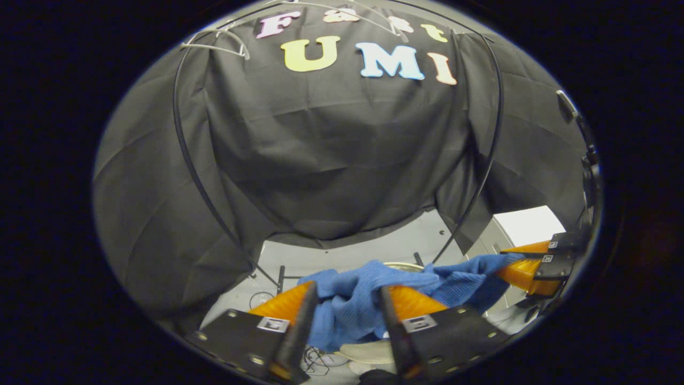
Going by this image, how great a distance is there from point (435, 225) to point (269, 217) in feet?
4.203

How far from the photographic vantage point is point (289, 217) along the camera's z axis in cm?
110.0

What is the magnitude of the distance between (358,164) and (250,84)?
796 mm

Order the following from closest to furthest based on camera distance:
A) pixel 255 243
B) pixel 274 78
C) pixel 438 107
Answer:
pixel 274 78 < pixel 438 107 < pixel 255 243

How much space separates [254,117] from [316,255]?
108.6cm

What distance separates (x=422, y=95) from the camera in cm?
72.9

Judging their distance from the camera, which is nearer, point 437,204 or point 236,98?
point 236,98

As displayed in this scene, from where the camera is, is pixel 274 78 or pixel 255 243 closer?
pixel 274 78

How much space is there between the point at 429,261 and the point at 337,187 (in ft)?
2.857

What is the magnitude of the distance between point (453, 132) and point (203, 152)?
154.4cm

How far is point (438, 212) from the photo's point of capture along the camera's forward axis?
129.0 cm

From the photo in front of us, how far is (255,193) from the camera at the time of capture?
3.095ft

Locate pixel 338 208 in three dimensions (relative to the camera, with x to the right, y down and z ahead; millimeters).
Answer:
(-24, 105, 1104)

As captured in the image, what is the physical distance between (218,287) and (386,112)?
1708 millimetres

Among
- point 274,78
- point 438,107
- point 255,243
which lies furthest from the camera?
point 255,243

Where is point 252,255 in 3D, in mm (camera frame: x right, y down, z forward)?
(-690, 531, 1111)

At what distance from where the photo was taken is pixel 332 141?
2.727ft

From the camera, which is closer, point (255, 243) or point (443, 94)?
point (443, 94)

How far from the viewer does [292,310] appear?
78mm

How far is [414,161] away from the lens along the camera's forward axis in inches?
38.50

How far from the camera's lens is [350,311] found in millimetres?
107

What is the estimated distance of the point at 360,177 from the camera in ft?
3.216

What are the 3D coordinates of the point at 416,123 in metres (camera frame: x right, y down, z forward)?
(0.420, -0.453, 0.825)
